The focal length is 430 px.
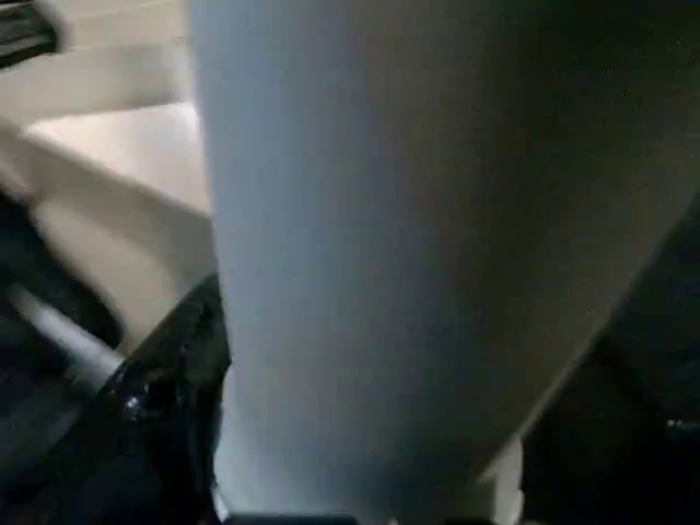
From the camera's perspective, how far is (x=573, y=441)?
6.6 cm

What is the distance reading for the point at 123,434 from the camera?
0.198ft

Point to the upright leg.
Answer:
[394,251]

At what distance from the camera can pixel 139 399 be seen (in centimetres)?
6.3
